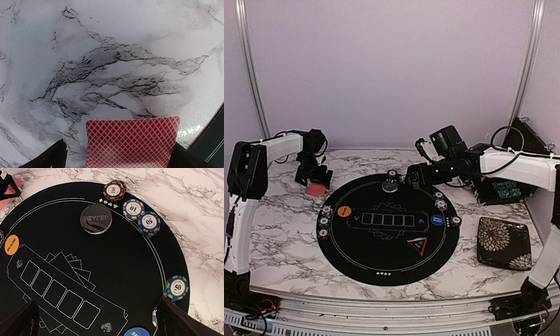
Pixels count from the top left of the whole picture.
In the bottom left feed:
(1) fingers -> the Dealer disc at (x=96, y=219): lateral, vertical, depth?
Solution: left: 2 millimeters / up: 8 millimeters / forward: 186 millimeters
